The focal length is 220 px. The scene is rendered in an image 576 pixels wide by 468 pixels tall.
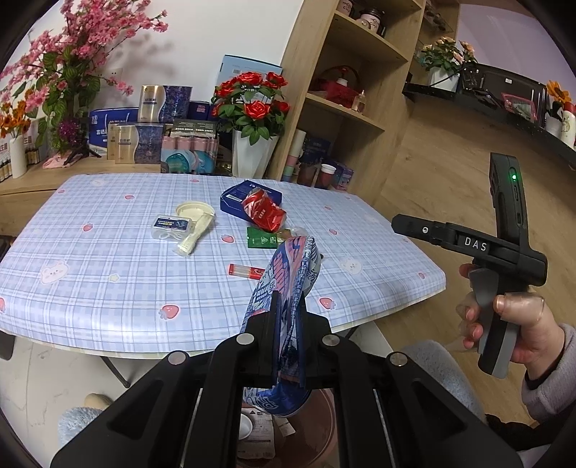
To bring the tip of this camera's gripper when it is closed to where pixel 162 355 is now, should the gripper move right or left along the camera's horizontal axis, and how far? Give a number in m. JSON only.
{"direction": "left", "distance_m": 0.166}

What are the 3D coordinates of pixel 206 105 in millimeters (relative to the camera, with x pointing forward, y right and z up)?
(777, -343, 571)

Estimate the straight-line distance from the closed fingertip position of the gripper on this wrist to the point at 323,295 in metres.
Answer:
0.27

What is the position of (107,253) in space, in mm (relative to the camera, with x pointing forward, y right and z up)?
(302, -321, -26)

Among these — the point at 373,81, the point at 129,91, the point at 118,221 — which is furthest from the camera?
the point at 373,81

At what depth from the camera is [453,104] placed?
0.54m

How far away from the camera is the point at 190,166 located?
2.227 feet

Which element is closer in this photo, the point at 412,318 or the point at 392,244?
the point at 392,244

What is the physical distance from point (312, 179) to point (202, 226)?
2.132 feet

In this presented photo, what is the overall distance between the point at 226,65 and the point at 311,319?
102.6 cm

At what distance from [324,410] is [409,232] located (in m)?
0.40

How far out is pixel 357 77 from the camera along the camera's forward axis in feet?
2.90

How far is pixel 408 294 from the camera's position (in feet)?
1.55

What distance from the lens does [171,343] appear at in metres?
0.24

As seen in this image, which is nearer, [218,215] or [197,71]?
[218,215]

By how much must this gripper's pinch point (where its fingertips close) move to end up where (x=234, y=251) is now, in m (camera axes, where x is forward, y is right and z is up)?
(0.289, -0.100, 0.011)

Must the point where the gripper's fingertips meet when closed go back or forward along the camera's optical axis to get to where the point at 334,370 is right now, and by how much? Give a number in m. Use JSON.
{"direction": "back", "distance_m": 0.061}

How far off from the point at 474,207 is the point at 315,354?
86.5cm

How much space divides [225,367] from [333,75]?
3.885 ft

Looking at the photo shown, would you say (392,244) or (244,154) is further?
(244,154)

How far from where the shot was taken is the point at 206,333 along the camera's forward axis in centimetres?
26.8

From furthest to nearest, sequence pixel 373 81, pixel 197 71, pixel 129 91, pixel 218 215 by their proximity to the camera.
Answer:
1. pixel 373 81
2. pixel 197 71
3. pixel 129 91
4. pixel 218 215

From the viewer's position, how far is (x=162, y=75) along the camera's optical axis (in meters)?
0.68

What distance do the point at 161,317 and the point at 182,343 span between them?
0.153ft

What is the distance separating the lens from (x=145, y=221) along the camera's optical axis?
1.340ft

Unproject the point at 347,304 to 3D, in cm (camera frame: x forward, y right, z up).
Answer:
(38.6, 11.2, -12.0)

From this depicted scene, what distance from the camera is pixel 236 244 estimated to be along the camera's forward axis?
44.1cm
